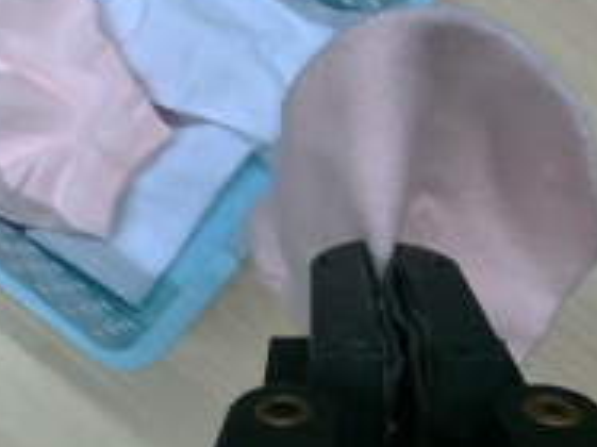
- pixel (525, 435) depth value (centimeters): 6.7
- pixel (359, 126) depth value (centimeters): 12.6
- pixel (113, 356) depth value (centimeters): 27.5
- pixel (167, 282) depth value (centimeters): 35.7
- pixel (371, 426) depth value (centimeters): 8.0
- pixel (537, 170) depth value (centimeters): 13.3
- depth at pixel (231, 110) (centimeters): 34.4
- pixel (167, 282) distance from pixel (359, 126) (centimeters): 24.8
